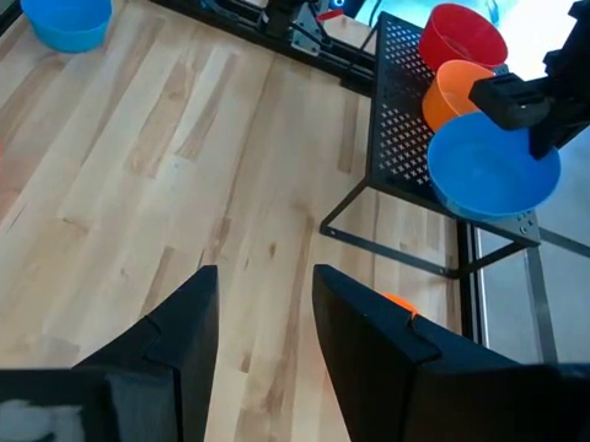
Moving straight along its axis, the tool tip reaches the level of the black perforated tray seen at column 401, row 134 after 38.2 cm.
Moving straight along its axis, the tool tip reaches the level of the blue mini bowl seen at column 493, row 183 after 32.1 cm.
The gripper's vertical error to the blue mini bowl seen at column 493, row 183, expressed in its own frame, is 6.0 cm down.
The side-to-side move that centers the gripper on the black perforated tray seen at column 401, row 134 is 18.4 cm right.
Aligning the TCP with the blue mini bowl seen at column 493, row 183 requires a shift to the right.
